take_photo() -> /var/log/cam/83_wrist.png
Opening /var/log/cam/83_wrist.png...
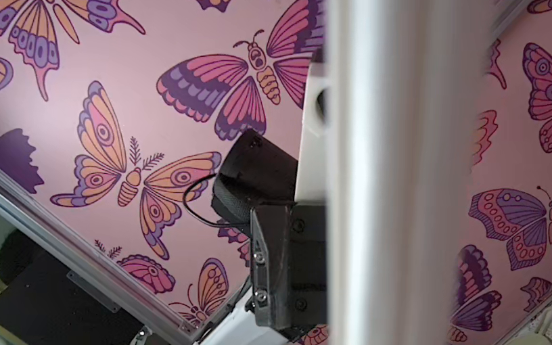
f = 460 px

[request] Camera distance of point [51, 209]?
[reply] 0.841 m
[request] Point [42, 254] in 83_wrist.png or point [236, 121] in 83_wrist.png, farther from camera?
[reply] point [42, 254] in 83_wrist.png
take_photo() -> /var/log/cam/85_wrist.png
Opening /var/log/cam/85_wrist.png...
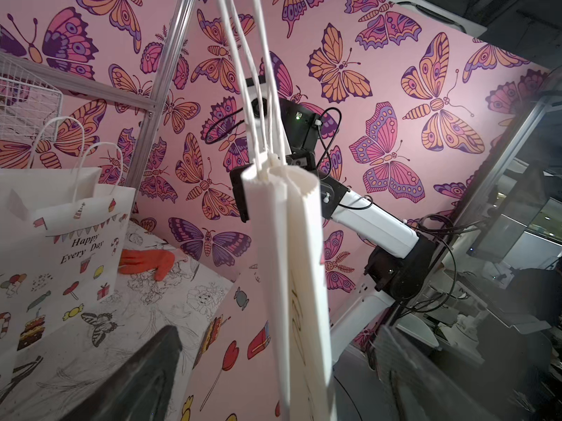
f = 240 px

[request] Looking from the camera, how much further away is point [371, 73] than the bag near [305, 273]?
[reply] 0.597 m
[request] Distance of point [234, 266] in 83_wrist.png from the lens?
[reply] 0.826 m
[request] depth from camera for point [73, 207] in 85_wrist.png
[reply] 0.388 m
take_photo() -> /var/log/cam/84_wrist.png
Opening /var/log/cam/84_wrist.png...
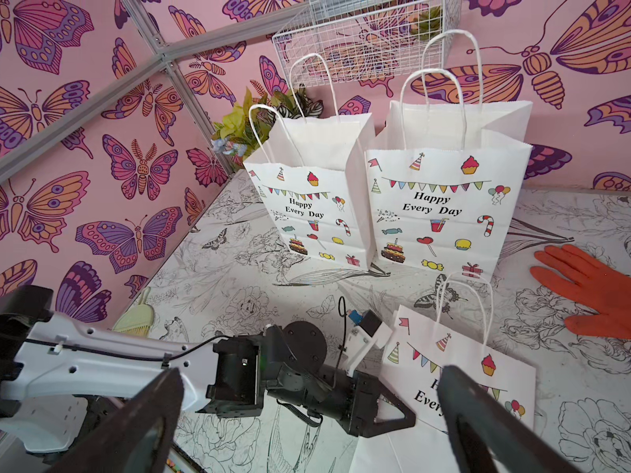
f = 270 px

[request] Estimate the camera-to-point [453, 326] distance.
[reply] 0.477 m
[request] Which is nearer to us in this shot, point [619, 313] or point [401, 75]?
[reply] point [619, 313]
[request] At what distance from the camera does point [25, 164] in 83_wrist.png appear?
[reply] 0.830 m
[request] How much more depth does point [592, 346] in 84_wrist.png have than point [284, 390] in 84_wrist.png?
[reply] 0.078 m
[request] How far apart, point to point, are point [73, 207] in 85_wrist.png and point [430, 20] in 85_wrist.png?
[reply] 0.892 m
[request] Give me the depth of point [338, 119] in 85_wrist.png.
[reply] 0.699 m
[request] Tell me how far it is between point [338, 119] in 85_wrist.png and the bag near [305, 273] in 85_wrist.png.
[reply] 0.710 m
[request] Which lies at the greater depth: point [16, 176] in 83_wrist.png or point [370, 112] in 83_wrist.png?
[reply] point [16, 176] in 83_wrist.png
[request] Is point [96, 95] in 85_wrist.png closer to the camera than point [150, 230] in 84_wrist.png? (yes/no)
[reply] yes
